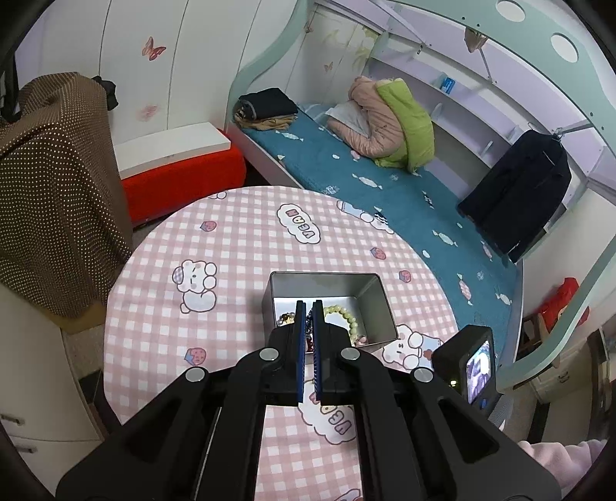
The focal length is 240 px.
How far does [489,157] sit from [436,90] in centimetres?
61.8

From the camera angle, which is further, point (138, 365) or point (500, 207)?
point (500, 207)

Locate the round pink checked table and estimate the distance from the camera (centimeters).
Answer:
(230, 246), 34.1 centimeters

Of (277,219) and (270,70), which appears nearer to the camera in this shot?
(277,219)

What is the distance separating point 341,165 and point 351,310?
3.279ft

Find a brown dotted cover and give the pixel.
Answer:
(49, 184)

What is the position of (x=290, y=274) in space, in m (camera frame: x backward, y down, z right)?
(-0.266, 0.031, -0.020)

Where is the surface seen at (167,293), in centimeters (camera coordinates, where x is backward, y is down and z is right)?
(-26.3, 5.8, -18.3)

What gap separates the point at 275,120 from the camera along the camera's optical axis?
117.6 centimetres

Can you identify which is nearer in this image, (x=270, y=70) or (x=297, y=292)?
(x=297, y=292)

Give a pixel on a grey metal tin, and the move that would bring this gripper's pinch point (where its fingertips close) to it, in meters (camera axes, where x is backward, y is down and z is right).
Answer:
[381,308], offset (-0.157, 0.042, 0.094)

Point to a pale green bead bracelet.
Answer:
(349, 320)

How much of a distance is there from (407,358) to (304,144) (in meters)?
1.17

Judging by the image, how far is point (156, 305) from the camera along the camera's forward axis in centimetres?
24.8

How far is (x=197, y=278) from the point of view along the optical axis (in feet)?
0.96

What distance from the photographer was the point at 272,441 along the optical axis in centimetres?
19.3

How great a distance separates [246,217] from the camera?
38.4 cm

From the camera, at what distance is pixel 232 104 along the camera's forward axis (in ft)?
3.84

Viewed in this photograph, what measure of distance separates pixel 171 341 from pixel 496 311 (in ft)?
4.10

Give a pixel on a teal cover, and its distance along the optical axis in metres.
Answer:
(385, 184), 1.209 metres

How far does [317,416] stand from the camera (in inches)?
8.89

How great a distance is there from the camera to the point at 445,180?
5.094 ft

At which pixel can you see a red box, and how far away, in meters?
(181, 180), 0.990 meters
